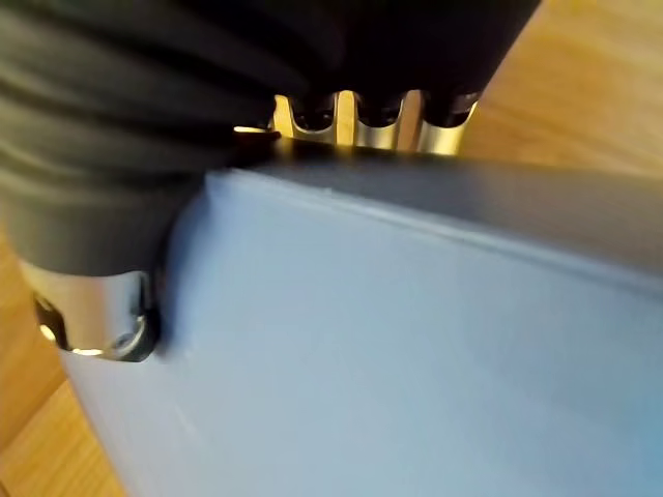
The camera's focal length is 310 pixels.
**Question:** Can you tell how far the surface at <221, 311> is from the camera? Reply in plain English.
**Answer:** It's 7.3cm away.

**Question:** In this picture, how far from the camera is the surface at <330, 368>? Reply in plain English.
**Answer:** Approximately 6.1cm.

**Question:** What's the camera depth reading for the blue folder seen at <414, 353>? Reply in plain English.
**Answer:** Estimated at 5.3cm.

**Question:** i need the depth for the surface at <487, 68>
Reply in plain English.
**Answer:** Maybe 7.9cm.

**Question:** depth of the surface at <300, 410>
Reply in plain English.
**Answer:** I'd say 6.8cm.

